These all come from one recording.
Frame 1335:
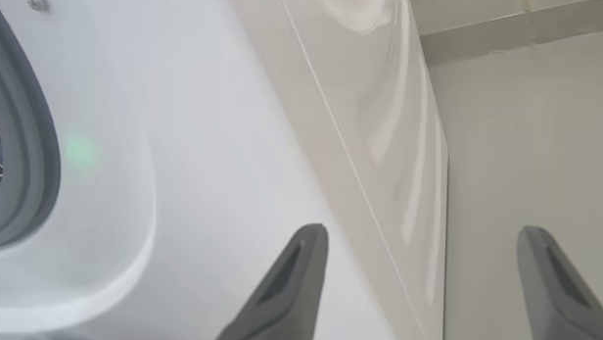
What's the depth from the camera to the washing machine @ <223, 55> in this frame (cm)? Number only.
23.5
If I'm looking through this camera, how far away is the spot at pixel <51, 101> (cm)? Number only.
30.7
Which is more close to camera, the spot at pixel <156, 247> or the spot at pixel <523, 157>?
spot at pixel <156, 247>
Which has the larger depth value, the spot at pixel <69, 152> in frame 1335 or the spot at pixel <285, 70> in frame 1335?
spot at pixel <69, 152> in frame 1335
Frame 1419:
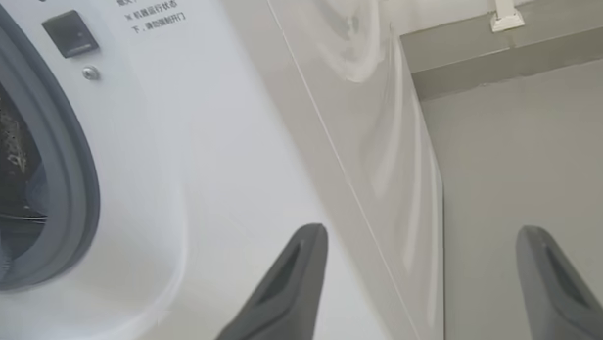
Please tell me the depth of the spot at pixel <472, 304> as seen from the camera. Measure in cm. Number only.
59.4
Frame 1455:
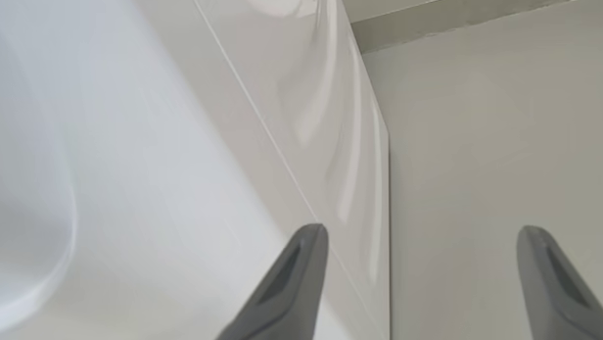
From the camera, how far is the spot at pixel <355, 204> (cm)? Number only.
50.3
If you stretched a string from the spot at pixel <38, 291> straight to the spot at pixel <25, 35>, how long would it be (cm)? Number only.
22.9
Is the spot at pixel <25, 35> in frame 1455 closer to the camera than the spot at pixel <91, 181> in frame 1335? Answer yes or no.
yes
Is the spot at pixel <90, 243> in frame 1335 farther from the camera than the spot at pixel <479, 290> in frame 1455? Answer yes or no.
no
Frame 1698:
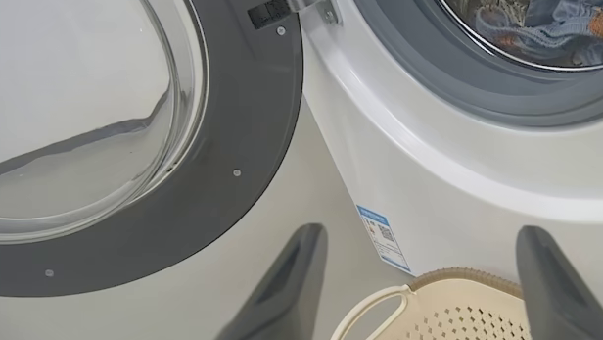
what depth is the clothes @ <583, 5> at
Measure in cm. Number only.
39.2
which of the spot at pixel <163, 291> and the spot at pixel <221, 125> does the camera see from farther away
spot at pixel <163, 291>
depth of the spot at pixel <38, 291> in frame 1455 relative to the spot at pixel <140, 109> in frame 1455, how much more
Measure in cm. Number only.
13.5
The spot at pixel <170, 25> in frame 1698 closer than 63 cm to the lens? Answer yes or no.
yes
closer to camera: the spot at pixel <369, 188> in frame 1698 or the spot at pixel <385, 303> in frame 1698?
spot at pixel <385, 303> in frame 1698
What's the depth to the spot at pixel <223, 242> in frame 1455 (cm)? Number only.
33.0
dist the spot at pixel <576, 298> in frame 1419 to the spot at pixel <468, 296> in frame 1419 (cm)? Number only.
57.3
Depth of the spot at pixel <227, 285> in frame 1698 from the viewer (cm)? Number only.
89.8
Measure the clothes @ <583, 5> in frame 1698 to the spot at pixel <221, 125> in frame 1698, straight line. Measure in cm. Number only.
36.0
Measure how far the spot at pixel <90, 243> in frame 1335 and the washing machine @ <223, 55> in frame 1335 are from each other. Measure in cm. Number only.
21.8
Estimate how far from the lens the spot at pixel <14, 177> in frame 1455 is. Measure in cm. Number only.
34.1
